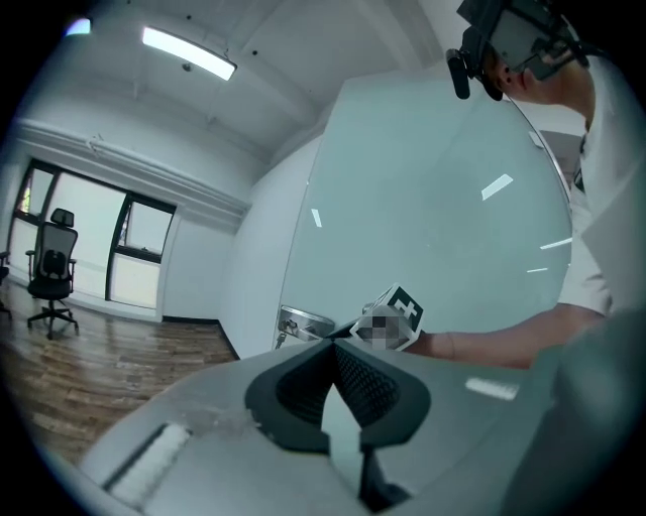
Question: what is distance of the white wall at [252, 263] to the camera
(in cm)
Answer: 141.0

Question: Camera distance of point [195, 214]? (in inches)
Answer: 65.3

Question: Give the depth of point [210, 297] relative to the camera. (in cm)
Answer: 187.8

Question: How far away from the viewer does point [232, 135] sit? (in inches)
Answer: 69.1

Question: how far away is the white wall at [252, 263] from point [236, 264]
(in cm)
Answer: 53.8

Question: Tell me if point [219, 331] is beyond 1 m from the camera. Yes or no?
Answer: Yes

